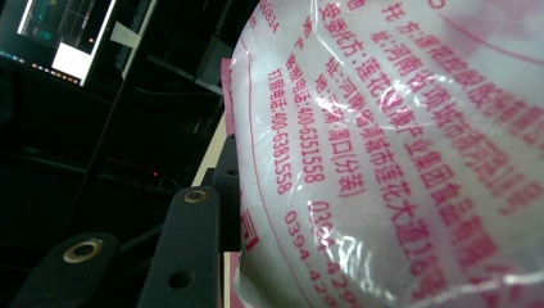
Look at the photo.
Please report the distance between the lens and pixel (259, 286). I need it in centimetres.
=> 7.7
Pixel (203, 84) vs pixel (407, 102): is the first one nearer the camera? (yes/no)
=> no
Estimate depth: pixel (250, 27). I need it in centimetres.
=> 10.4
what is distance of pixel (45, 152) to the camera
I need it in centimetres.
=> 161.1
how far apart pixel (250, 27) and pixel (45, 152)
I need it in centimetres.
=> 199.9
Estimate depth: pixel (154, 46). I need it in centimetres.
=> 147.7
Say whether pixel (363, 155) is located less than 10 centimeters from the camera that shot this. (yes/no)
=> yes
